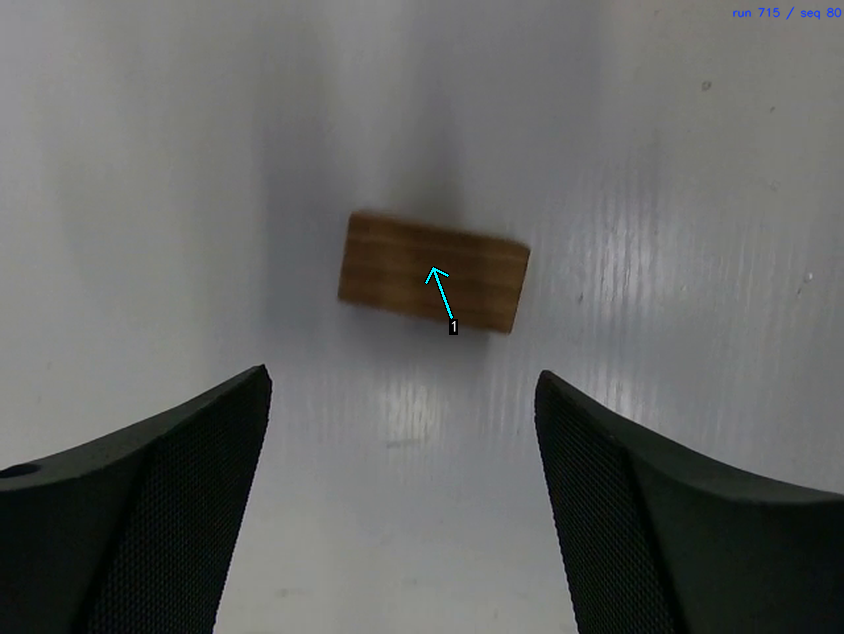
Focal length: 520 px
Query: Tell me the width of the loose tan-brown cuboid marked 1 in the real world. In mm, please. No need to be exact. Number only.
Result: 30
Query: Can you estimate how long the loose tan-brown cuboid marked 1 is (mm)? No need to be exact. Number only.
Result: 59
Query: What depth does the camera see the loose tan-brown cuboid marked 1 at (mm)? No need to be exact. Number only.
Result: 168
